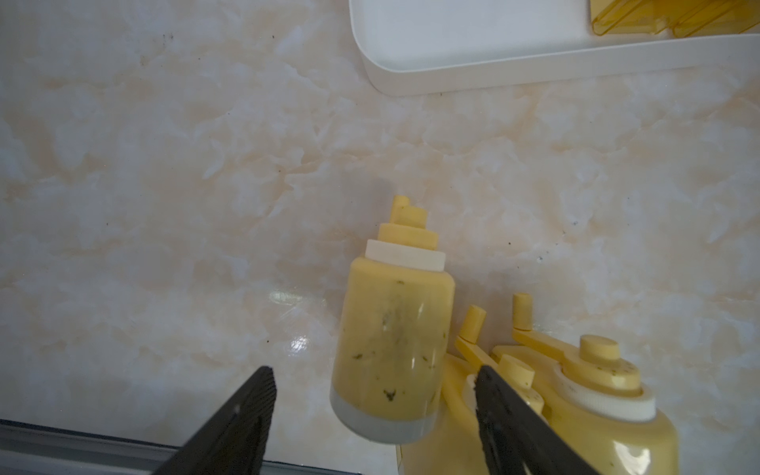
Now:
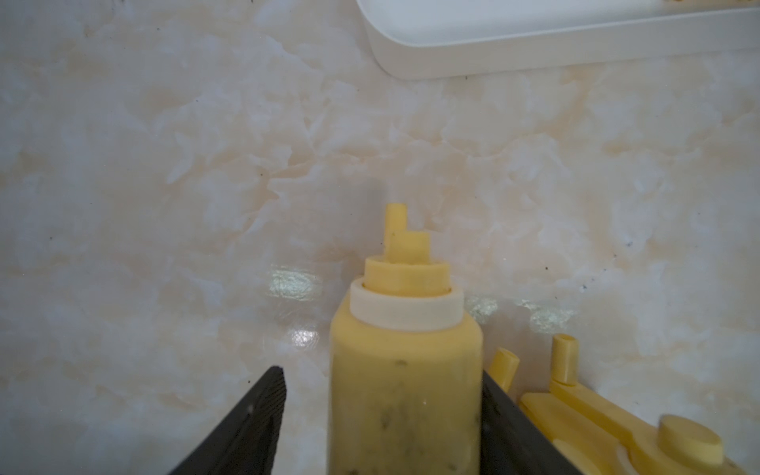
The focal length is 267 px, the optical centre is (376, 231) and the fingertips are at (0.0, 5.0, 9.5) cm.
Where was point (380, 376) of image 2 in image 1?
[384, 290]
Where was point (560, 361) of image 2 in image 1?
[518, 312]
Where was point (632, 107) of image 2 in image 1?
[571, 116]
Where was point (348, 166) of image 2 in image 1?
[349, 163]
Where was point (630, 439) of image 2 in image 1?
[562, 356]
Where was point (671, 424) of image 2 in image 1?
[587, 338]
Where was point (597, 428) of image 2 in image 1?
[543, 356]
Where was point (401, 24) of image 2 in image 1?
[391, 54]
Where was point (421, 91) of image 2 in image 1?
[406, 104]
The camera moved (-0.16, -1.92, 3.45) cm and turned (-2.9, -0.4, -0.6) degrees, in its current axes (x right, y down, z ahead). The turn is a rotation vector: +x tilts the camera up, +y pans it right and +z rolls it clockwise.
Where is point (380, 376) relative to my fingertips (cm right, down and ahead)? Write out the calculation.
Same point in image 1: (384, 290)
Lens distortion: small
Corrected for the turn = (384, 290) rotated by (2.9, 0.4, 0.6) degrees = (385, 276)
Shift in y = 276 - 376 = -100 px
Pixels from centre = 276 - 231 = 45 px
Depth = (focal length * move down - pixels from centre * move ahead) / shift = (267 * (-1.92) - 45 * 3.45) / (-100) = (-512.64 - 155.25) / (-100) = -667.89 / (-100) = 6.7 cm
Right of the camera ~ 0.1 cm
Down from the camera ~ 3.4 cm
From the fingertips = (right, down, depth) - fingertips = (0.1, 3.4, 6.7) - (0.0, 5.0, 9.5) = (0.1, -1.6, -2.8) cm
If I closed now, would that point be between the fingertips? no
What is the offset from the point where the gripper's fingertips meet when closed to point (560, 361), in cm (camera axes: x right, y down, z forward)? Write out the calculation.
Same point in image 1: (518, 312)
Lens distortion: small
Corrected for the turn = (518, 312) rotated by (2.9, 0.4, 0.6) degrees = (518, 299)
Shift in y = 299 - 361 = -62 px
Pixels from centre = 299 - 231 = 68 px
Depth = (focal length * move down - pixels from centre * move ahead) / shift = (267 * (-1.92) - 68 * 3.45) / (-62) = (-512.64 - 234.6) / (-62) = -747.24 / (-62) = 12.1 cm
Right of the camera ~ 8.4 cm
Down from the camera ~ 5.5 cm
From the fingertips = (right, down, depth) - fingertips = (8.4, 5.5, 12.1) - (0.0, 5.0, 9.5) = (8.4, 0.5, 2.6) cm
If I closed now, would that point be between the fingertips? no
